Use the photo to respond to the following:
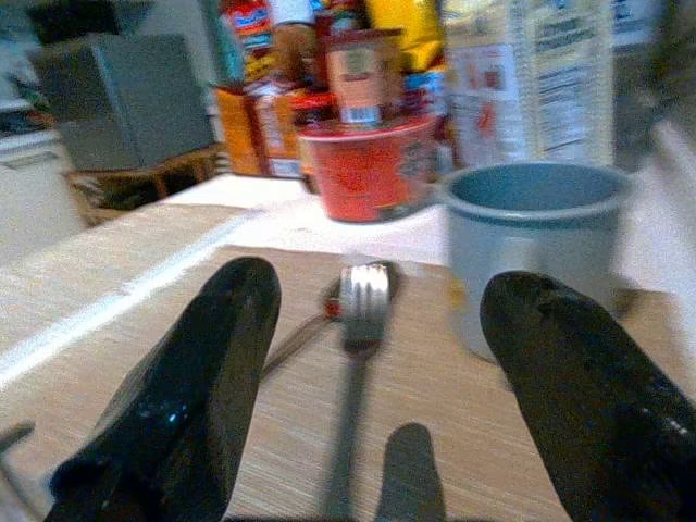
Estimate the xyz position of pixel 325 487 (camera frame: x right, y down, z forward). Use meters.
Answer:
(-0.009, 0.085, 0.158)

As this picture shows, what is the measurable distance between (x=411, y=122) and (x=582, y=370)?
13.56 inches

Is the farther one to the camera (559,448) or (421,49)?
(421,49)

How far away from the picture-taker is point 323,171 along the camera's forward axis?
39.1 centimetres

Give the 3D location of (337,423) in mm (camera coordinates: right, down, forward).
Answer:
(-5, 72, 185)

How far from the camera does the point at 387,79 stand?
393mm

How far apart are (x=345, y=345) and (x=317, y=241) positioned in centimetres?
15.5

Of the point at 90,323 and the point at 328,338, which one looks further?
the point at 90,323

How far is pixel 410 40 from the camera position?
449mm

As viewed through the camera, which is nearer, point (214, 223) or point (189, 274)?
point (189, 274)

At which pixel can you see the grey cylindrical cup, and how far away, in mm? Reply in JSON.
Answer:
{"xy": [533, 250], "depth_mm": 165}

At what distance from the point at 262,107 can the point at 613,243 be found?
0.471 meters

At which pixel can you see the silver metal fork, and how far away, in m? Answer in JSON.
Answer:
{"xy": [356, 327], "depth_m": 0.240}

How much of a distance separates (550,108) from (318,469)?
307 millimetres

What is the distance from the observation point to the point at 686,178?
32.9 cm

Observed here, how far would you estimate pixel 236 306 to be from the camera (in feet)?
0.254

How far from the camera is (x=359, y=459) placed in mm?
167

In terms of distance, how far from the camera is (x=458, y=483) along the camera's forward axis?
0.153 meters

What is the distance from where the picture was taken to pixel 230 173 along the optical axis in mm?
658
